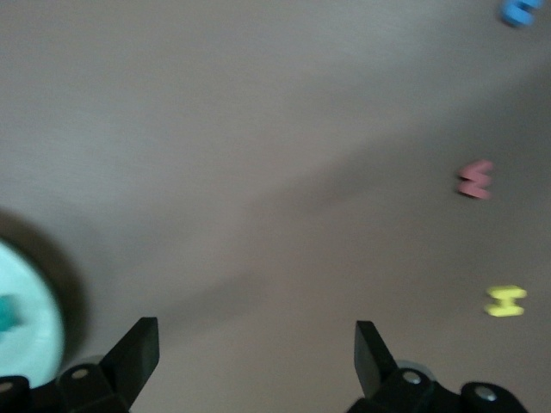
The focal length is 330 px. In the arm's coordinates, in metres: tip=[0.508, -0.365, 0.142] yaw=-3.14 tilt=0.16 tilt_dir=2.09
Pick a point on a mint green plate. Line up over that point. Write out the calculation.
Mint green plate: at (31, 320)
Spot straight below the gripper: (253, 241)
Error right in the picture ≈ -0.202 m
Error up in the picture ≈ -0.064 m
Picture right, in the arm's axes = (cos(yaw), sin(yaw)) = (cos(-3.14), sin(-3.14)) = (-1.000, -0.002)
Picture up, in the arm's axes = (-sin(yaw), cos(yaw)) = (0.002, -1.000)
Move = error right * picture right + error up * picture up = -0.202 * (-1.000, -0.002) + (-0.064) * (0.002, -1.000) = (0.202, 0.064) m
New position = tip + move = (0.508, -0.365) + (0.202, 0.064) = (0.710, -0.301) m
Length of the move = sqrt(0.202^2 + 0.064^2) = 0.212 m
Already lined up (within 0.02 m)? 0.212 >= 0.02, so no
